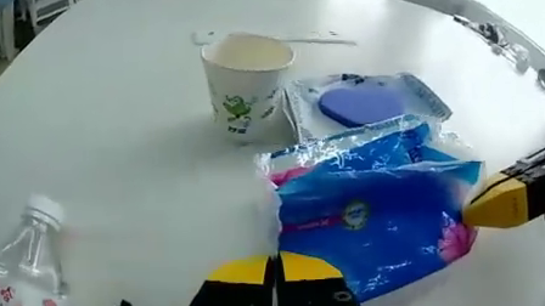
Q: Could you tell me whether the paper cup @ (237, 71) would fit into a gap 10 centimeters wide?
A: yes
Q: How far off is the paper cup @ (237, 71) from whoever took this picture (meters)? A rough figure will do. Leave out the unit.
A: 0.17
